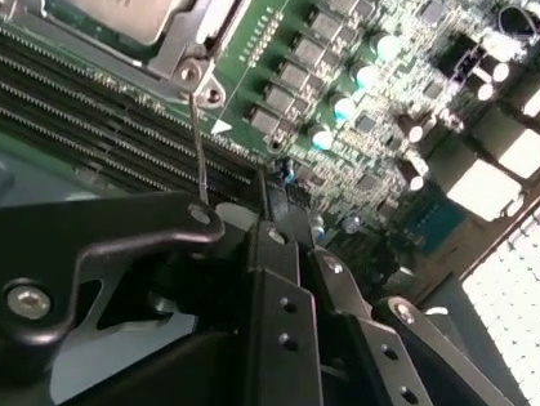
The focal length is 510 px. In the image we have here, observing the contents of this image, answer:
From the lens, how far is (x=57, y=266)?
0.077 meters

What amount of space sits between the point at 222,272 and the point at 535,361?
0.111 meters

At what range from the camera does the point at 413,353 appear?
107mm

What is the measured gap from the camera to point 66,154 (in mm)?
206

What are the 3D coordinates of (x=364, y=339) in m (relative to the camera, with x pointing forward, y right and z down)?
(0.092, 0.017, 0.025)

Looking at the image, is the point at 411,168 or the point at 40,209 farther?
the point at 411,168

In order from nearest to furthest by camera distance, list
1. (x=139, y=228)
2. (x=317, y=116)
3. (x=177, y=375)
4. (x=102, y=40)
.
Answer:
(x=177, y=375)
(x=139, y=228)
(x=102, y=40)
(x=317, y=116)

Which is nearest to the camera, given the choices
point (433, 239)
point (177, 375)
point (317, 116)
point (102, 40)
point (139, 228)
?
point (177, 375)

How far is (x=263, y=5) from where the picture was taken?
18.5 cm

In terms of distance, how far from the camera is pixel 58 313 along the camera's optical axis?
0.069 m

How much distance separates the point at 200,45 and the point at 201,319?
114 mm

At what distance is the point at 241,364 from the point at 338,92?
14.6 centimetres

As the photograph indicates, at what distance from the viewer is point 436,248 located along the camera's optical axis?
22.6 centimetres

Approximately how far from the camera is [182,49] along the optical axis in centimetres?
18.2

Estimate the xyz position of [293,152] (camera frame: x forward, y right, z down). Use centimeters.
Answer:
(21.4, 0.9, -2.1)

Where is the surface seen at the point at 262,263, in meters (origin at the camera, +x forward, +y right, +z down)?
(0.106, -0.002, 0.013)

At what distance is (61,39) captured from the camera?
0.183m

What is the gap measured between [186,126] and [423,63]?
0.308 feet

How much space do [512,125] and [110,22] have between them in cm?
14.8

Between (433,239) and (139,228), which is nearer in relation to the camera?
(139,228)

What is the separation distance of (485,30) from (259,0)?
0.083 m

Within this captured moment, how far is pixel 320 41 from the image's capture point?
7.46 inches

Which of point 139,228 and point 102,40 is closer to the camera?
point 139,228
